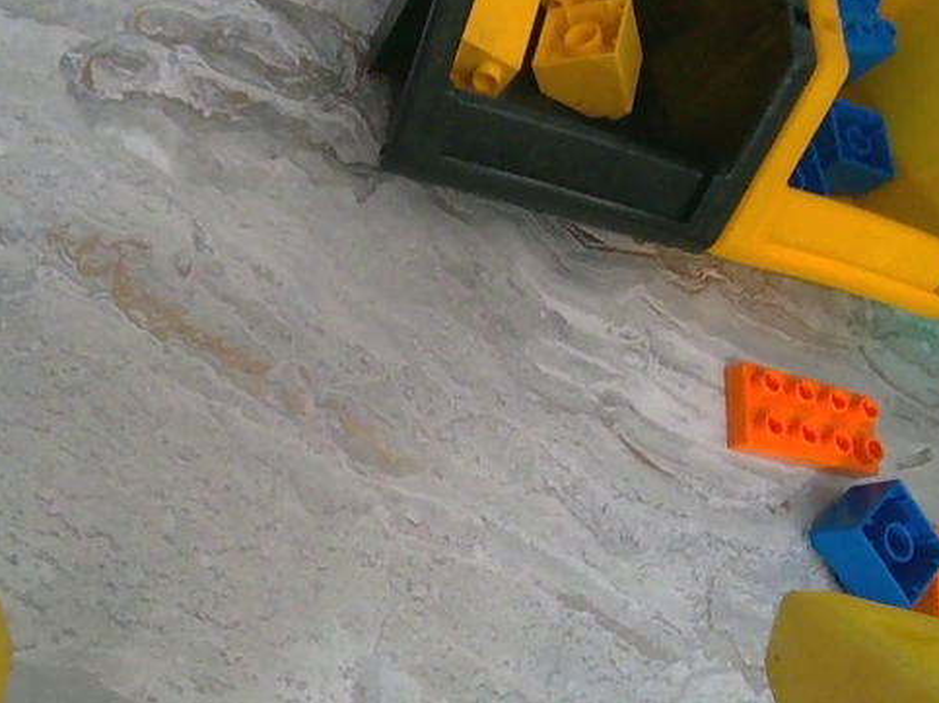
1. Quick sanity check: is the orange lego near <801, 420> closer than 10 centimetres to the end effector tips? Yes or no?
no
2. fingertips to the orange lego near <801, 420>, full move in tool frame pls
right by 15.2 centimetres; down by 7.2 centimetres; forward by 17.2 centimetres
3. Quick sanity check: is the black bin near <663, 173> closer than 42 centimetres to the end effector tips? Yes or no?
yes
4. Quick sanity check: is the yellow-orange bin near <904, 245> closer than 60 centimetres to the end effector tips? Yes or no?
yes
